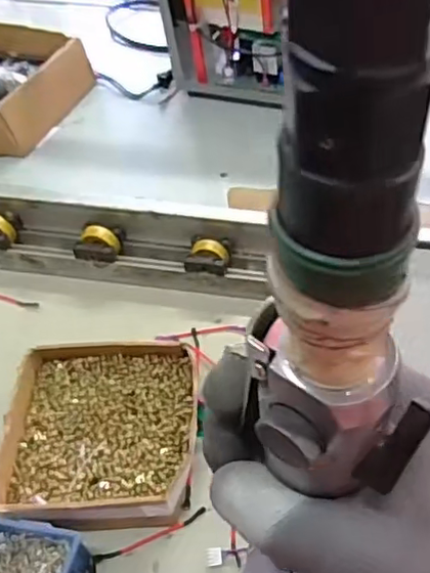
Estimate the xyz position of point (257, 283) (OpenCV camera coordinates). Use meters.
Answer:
(0.058, 0.002, 0.765)

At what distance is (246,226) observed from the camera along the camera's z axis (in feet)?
2.605

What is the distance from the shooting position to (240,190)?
0.808 metres

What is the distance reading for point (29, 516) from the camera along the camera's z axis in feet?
1.856

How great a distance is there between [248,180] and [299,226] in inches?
29.06

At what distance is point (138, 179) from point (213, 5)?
27.7 cm

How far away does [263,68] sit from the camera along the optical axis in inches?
35.96

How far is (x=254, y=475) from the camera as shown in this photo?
17.4cm

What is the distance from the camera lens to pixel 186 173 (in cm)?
85.7

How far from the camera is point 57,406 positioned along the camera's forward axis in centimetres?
67.1

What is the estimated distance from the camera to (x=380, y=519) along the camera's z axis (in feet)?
0.524

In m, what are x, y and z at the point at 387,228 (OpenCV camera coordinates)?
(0.031, -0.010, 0.104)

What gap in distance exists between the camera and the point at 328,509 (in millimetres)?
161

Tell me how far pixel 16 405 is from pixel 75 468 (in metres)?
0.104

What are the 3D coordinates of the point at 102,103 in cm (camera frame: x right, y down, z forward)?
(-15.5, -25.4, 98.8)
